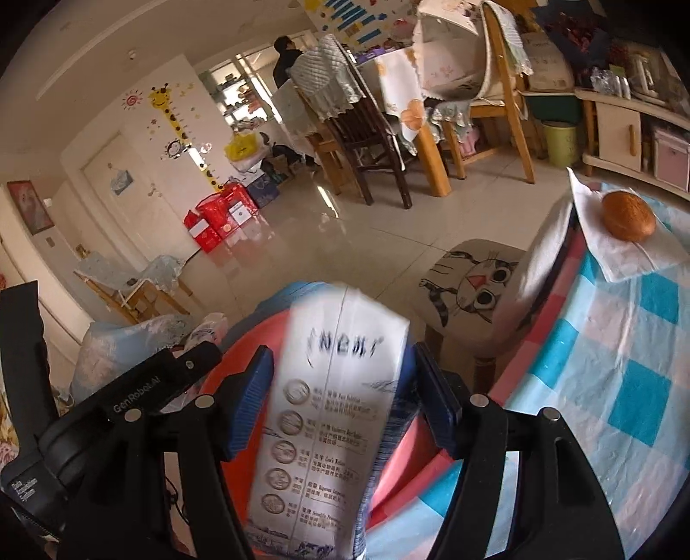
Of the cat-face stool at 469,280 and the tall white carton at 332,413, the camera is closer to the tall white carton.
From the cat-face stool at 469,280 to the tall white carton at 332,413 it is 46.0 cm.
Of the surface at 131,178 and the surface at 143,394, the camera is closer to the surface at 143,394.
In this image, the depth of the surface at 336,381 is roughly 10.3 cm.
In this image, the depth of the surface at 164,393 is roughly 9.0 cm.
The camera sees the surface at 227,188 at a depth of 264.4 cm.
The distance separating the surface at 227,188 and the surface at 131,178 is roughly 123.0 cm.
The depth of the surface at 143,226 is 239.1 cm.
